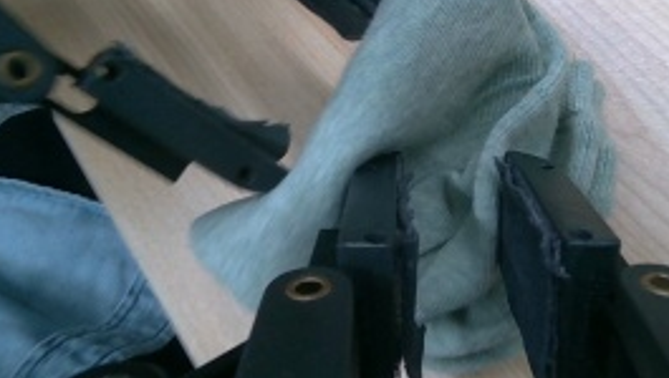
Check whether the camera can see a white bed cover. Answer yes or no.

No

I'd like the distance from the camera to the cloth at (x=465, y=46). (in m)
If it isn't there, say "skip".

0.08 metres

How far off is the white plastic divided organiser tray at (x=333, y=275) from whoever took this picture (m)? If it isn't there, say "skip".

skip

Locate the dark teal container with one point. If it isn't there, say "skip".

skip

